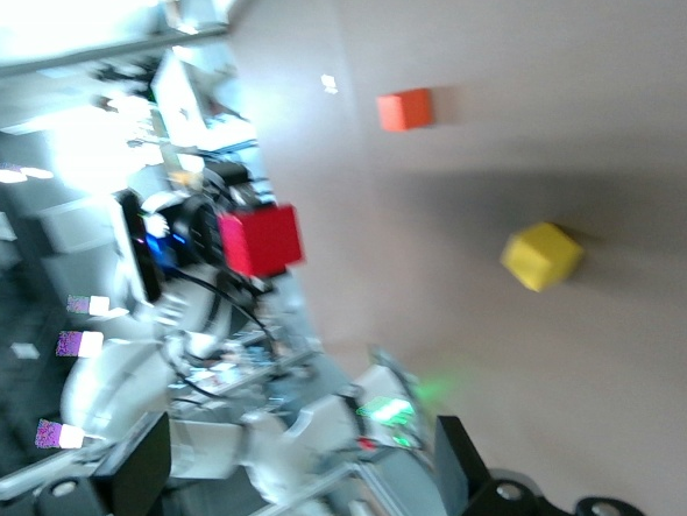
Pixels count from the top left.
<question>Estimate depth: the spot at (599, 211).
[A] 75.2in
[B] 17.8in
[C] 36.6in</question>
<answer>[B]</answer>
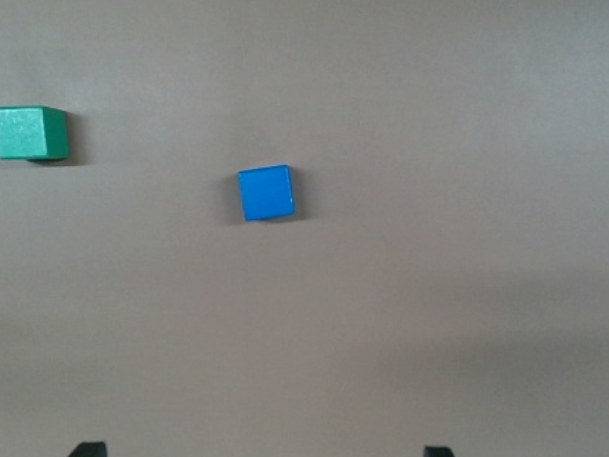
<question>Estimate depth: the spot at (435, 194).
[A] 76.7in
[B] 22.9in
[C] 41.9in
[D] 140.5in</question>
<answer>[B]</answer>
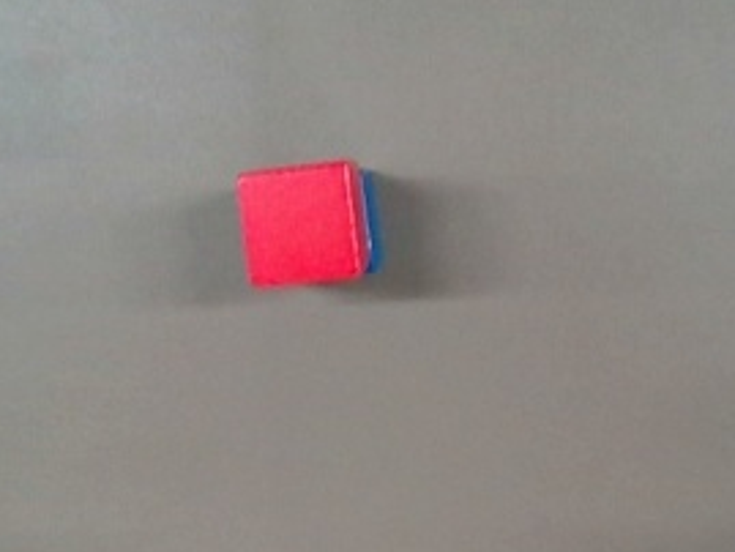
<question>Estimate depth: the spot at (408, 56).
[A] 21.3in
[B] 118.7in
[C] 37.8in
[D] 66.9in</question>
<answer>[A]</answer>
